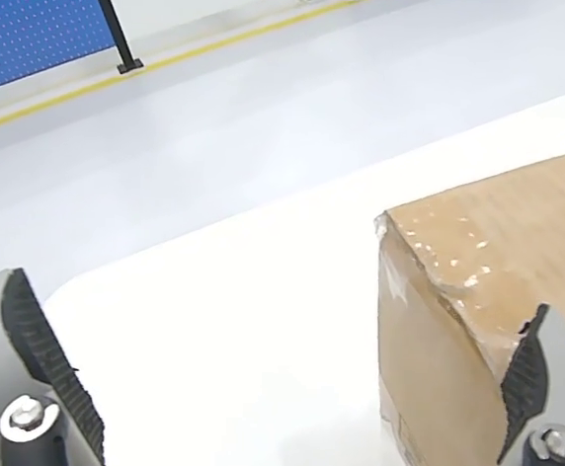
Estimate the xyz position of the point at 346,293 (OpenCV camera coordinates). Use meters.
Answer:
(0.050, 0.047, 0.366)

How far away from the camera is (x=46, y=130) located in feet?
7.51

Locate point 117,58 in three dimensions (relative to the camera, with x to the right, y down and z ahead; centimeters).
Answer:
(-91.6, -96.2, 271.9)

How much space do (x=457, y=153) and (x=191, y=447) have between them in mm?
376

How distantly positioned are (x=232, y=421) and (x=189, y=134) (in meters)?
1.85

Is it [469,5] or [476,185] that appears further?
[469,5]

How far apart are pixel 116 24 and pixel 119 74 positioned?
9.87 inches

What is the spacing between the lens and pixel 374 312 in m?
0.35

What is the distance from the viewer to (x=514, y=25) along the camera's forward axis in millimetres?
2376

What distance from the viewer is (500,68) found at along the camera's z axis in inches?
81.16

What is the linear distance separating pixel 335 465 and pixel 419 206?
0.17 m

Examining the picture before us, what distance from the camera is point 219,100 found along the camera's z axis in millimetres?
2229

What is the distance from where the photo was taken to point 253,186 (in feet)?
5.52

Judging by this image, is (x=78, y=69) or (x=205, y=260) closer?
(x=205, y=260)

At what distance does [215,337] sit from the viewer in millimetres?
352

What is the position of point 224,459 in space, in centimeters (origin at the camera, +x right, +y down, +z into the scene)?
(-3.6, 13.9, 27.7)

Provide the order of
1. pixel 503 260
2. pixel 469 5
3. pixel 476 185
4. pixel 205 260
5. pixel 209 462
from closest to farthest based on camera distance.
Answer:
1. pixel 503 260
2. pixel 476 185
3. pixel 209 462
4. pixel 205 260
5. pixel 469 5

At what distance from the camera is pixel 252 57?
2.55 metres

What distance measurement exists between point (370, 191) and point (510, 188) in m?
0.28

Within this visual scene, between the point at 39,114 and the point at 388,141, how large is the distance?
5.800ft

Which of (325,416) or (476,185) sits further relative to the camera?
(325,416)

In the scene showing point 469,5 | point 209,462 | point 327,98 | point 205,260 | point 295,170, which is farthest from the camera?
point 469,5

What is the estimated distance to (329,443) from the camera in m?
0.28
